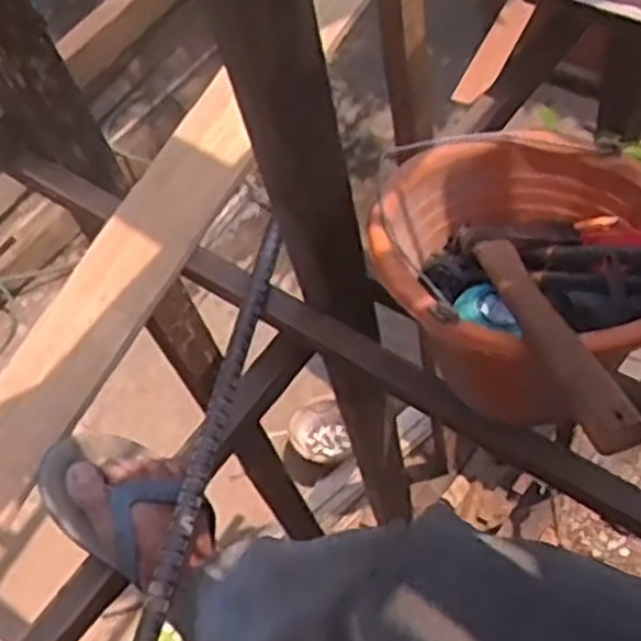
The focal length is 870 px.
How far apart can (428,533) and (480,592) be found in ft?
0.144

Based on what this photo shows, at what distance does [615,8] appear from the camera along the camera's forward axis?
2.974ft

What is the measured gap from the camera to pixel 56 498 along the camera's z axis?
76.2 cm

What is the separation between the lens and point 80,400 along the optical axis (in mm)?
868

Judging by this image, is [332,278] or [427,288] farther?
[332,278]

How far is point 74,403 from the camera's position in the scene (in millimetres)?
870

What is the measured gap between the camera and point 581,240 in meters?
0.708

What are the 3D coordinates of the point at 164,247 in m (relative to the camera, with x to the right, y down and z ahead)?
(-0.151, -0.070, 0.900)

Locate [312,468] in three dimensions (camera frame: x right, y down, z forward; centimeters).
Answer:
(-2.2, 49.1, 285.7)

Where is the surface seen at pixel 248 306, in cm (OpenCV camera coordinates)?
(-6.5, -1.1, 84.4)

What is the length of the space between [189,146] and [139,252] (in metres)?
0.122

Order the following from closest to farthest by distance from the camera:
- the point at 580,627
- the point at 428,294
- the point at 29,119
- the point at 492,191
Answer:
the point at 580,627 → the point at 428,294 → the point at 492,191 → the point at 29,119

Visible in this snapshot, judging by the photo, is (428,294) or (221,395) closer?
(428,294)

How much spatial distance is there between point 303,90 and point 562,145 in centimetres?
23.2

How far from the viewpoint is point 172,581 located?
0.716 metres

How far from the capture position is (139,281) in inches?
35.00

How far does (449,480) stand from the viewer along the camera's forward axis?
8.945 ft

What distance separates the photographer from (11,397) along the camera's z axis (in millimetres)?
890

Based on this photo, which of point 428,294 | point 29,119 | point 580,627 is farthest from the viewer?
point 29,119

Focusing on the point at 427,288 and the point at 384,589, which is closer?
the point at 384,589

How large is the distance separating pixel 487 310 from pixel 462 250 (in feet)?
0.323

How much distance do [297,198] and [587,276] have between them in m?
0.241

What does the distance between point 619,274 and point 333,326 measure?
27.8cm
